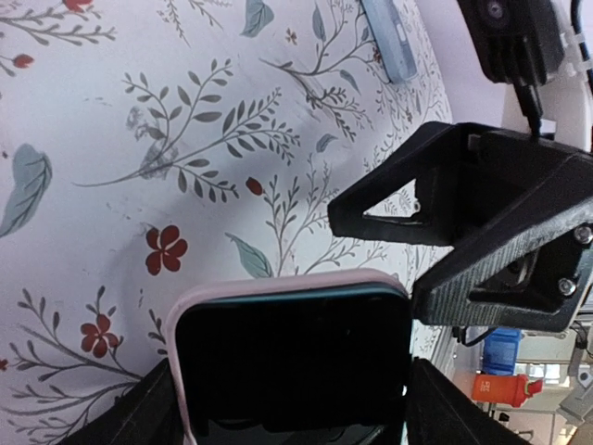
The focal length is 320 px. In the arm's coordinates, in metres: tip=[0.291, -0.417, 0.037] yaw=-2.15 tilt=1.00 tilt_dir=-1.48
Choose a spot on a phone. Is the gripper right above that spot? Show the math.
Phone: pixel (295, 352)
Where the gripper would land: (294, 378)
Offset right in the image ≈ -0.008 m
Offset up in the image ≈ 0.013 m
Image right, in the arm's axes = (cos(yaw), sin(yaw)) = (cos(-2.15), sin(-2.15)) = (-0.547, -0.837)
Image up, in the arm's axes = (-sin(yaw), cos(yaw)) = (0.837, -0.547)
Move = offset right * image right + offset up * image up = -0.008 * (-0.547, -0.837) + 0.013 * (0.837, -0.547) = (0.015, 0.000) m
Target = tip + move = (0.291, -0.417) + (0.015, 0.000) = (0.306, -0.417) m
Length of the move = sqrt(0.015^2 + 0.000^2) = 0.015 m
Lined up (within 0.02 m)? 0.015 < 0.02, so yes
